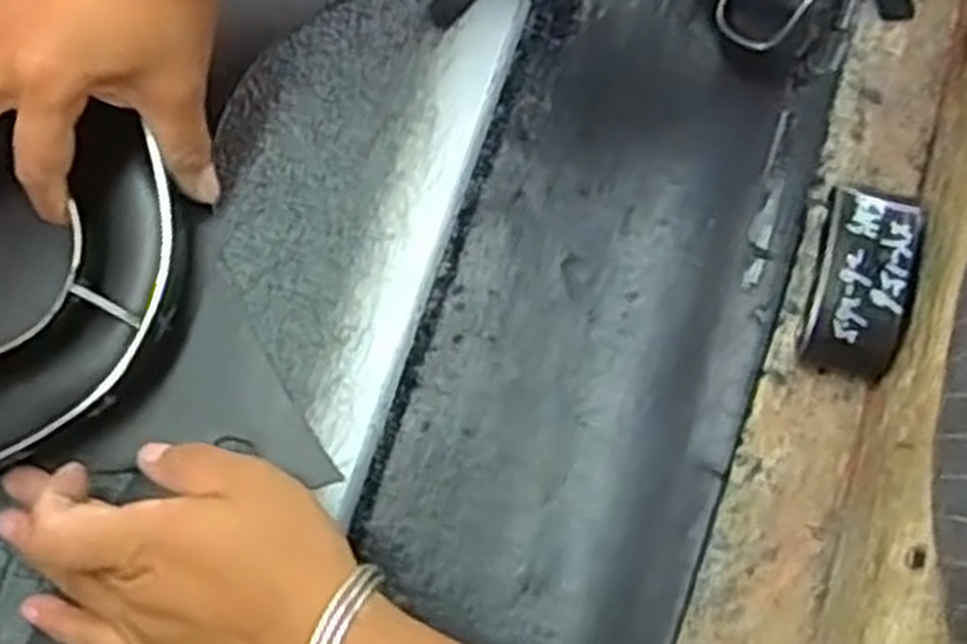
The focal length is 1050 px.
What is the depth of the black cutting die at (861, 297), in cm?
42.5
